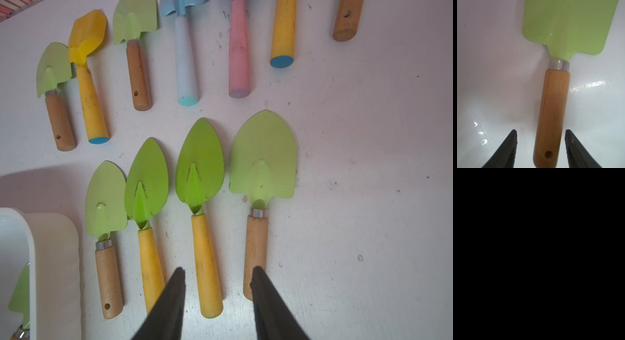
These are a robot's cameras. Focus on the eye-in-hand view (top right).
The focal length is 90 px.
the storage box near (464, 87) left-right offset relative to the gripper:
3.6 inches left
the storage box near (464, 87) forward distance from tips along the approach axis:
1.4 inches
